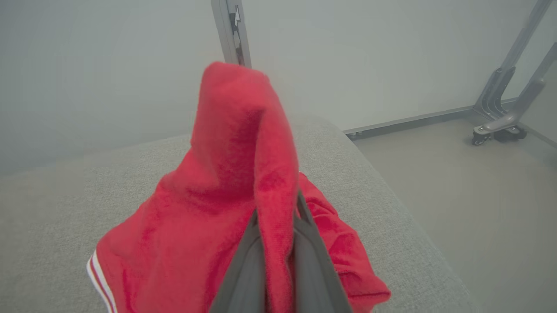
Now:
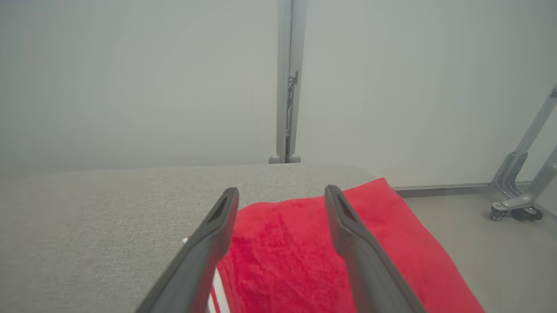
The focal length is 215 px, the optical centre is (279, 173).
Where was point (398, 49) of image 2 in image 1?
out of view
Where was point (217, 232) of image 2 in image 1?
on the gripper
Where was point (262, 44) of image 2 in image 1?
out of view
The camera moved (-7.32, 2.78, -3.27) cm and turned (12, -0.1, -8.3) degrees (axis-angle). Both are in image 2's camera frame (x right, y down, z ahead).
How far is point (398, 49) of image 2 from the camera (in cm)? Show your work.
Match in image 1: out of view, so can't triangulate
Depth ≈ 60.6 cm
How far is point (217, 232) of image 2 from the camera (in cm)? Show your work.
Match in image 1: it moves with the camera, so can't triangulate
Depth ≈ 8.6 cm
